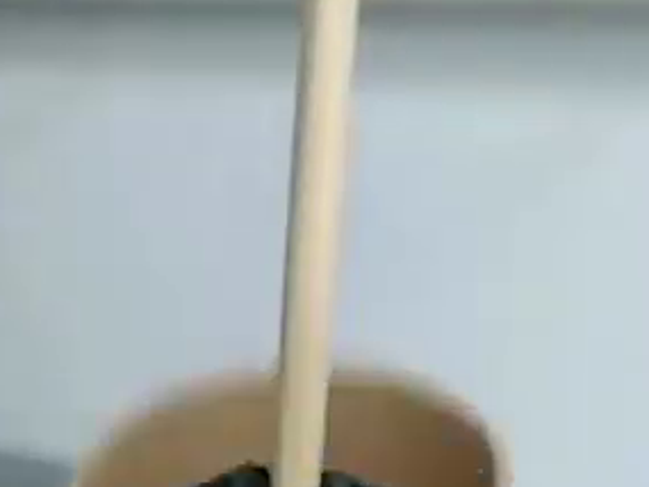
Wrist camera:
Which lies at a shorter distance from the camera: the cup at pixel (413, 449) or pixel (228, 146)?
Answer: The cup at pixel (413, 449)
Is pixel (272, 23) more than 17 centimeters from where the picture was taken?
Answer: Yes
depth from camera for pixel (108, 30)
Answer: 44.7 centimeters
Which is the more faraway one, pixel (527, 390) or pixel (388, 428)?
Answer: Pixel (527, 390)
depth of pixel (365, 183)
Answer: 43.0 centimeters
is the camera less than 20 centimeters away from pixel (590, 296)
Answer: No
